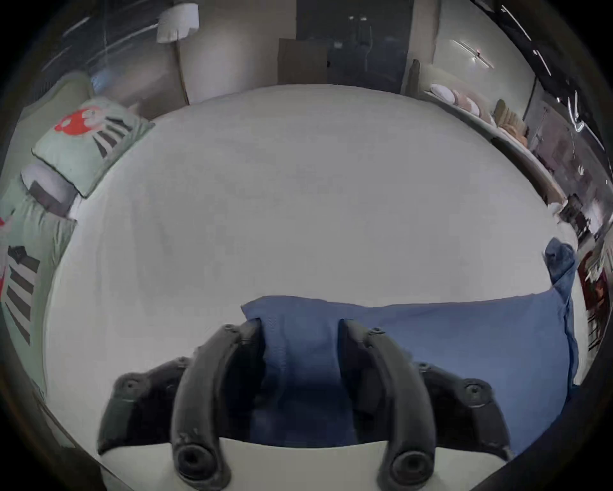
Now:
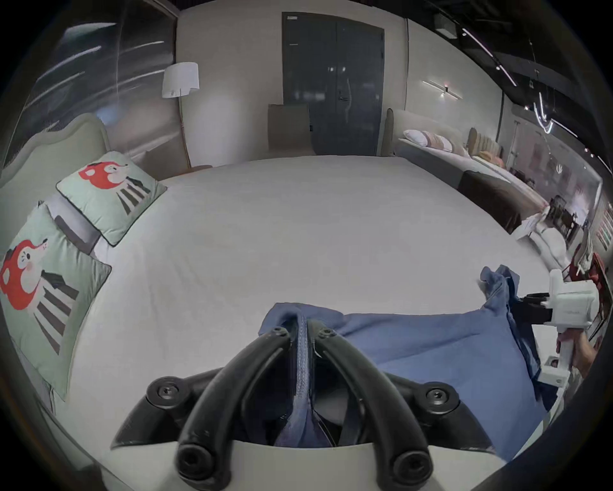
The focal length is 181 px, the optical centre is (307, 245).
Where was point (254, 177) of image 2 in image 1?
[259, 99]
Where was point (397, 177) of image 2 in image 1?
[436, 118]
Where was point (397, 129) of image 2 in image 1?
[423, 82]
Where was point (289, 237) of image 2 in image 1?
[307, 149]
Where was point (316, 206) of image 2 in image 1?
[344, 122]
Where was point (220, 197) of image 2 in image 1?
[211, 118]
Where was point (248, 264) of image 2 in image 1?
[233, 186]
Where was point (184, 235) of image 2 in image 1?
[155, 163]
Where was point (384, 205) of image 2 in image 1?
[432, 136]
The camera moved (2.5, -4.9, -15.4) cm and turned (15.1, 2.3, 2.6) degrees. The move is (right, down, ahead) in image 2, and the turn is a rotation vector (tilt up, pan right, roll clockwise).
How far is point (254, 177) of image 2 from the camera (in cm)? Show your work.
Match in image 1: (259, 99)
Lens distortion: too large to triangulate
Estimated depth ≈ 69.8 cm
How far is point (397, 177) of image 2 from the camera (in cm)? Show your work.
Match in image 1: (436, 118)
Lens distortion: too large to triangulate
Estimated depth ≈ 73.8 cm
